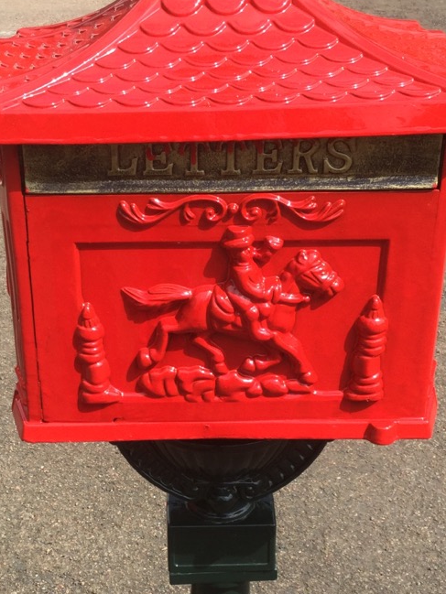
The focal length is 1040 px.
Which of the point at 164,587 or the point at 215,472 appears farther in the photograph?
the point at 164,587

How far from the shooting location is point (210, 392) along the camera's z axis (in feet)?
5.44

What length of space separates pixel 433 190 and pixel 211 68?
0.37m

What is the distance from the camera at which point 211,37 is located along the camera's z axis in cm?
156

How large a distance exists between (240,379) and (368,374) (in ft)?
0.66

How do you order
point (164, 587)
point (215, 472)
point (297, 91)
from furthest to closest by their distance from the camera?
point (164, 587)
point (215, 472)
point (297, 91)

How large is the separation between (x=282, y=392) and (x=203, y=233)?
30 centimetres

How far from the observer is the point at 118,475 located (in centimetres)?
369

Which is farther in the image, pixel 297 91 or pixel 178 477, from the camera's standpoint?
pixel 178 477

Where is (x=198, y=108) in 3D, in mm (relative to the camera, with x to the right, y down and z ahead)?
(-34, -254, 1436)

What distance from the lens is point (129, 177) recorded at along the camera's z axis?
4.96ft

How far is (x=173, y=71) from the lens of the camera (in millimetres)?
1509

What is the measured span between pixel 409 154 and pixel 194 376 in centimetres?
47

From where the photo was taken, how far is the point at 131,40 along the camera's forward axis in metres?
1.56

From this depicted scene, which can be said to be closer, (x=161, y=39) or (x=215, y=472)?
(x=161, y=39)

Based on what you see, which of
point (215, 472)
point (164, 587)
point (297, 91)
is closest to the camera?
point (297, 91)

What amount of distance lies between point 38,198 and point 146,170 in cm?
16

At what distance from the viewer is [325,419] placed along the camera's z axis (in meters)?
1.70

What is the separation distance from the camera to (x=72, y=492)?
3578 mm

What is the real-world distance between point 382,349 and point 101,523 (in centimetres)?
201

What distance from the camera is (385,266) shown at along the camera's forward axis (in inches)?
62.7

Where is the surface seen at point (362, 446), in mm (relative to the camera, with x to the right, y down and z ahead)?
(530, 569, 3935)

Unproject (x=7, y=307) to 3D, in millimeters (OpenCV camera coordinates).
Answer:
(-1021, 52, 4898)
